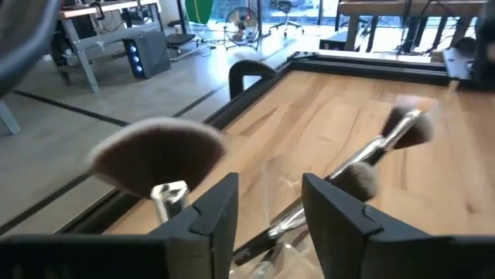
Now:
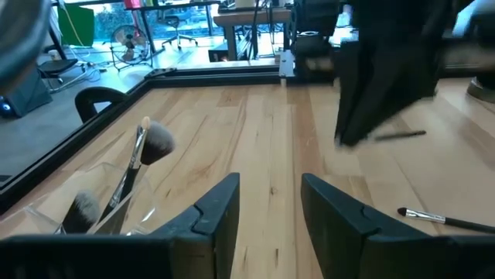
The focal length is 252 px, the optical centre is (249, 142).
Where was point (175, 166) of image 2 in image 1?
[340, 153]
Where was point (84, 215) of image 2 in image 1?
[364, 187]
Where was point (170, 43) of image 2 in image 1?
[277, 28]
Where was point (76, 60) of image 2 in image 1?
[193, 35]
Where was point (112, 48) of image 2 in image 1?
[225, 27]
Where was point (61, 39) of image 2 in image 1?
[185, 15]
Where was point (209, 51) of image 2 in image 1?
[321, 41]
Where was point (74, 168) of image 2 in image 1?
[238, 132]
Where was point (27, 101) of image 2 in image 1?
[154, 65]
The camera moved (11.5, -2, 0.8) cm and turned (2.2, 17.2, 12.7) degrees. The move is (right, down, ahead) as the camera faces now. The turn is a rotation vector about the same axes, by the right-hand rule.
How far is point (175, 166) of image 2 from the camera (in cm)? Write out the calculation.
Same point in image 1: (340, 153)
Lens distortion: small
Without the rotation = (340, 153) rotated by (-2.2, -17.2, -12.7) degrees = (263, 151)
Parallax in x = 263 - 175 = 88 px
Pixels from centre = 263 - 249 = 14 px
Depth = (focal length * move right - pixels from centre * move ahead) / parallax = (252 * 11.5 - 14 * 0.8) / 88 = (2898 - 11.2) / 88 = 2886.8 / 88 = 32.8 cm
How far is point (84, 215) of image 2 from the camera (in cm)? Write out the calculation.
Same point in image 1: (364, 187)
Lens distortion: small
Without the rotation = (364, 187) rotated by (-2.2, -17.2, -12.7) degrees = (290, 176)
Parallax in x = 290 - 84 = 206 px
Pixels from centre = 290 - 249 = 41 px
Depth = (focal length * move right - pixels from centre * move ahead) / parallax = (252 * 11.5 - 41 * 0.8) / 206 = (2898 - 32.8) / 206 = 2865.2 / 206 = 13.9 cm
